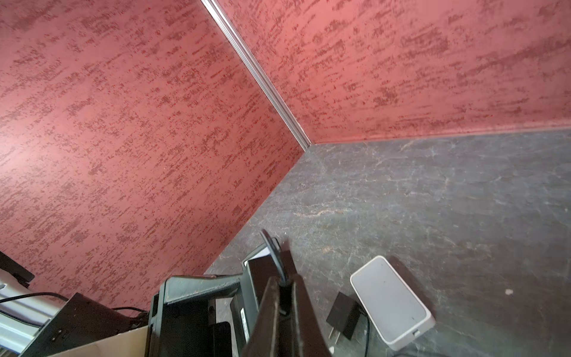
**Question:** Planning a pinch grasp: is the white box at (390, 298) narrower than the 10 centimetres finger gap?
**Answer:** yes

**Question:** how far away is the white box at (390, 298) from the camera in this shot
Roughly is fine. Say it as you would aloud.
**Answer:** twenty-nine centimetres

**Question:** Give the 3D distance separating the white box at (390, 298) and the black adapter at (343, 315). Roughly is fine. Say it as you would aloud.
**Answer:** eight centimetres

